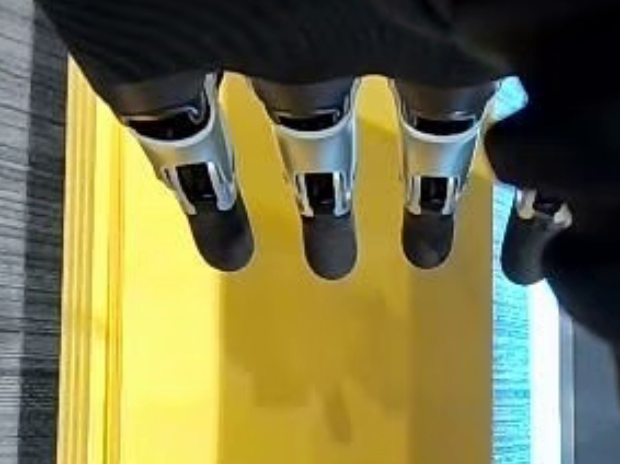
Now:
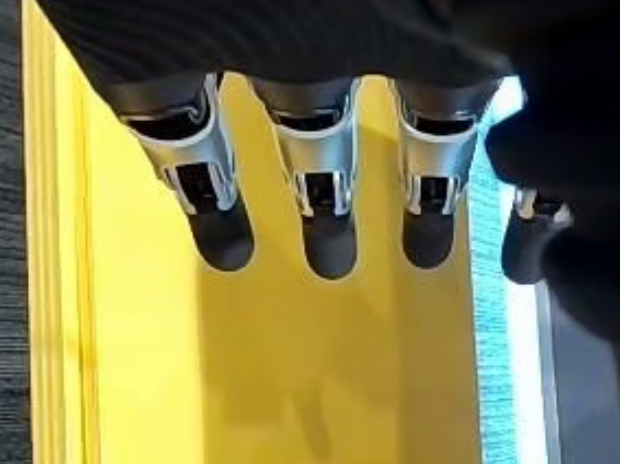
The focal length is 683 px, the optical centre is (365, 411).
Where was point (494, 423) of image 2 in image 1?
[507, 427]
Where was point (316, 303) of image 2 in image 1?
[336, 303]
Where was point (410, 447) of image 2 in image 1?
[420, 447]
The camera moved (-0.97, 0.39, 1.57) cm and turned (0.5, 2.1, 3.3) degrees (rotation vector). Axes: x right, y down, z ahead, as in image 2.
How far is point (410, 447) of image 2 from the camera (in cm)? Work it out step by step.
Match in image 1: (420, 447)
Lens distortion: small
Corrected for the turn = (420, 447) rotated by (-0.5, -2.1, -3.3) degrees = (397, 450)
Disparity in x = 397 - 410 = -13 px
Pixels from centre = 397 - 365 = 32 px
Depth = (focal length · move right - pixels from centre · move ahead) / disparity = (683 · (-0.97) - 32 · 1.57) / (-13) = (-662.51 - 50.24) / (-13) = -712.75 / (-13) = 54.8 cm
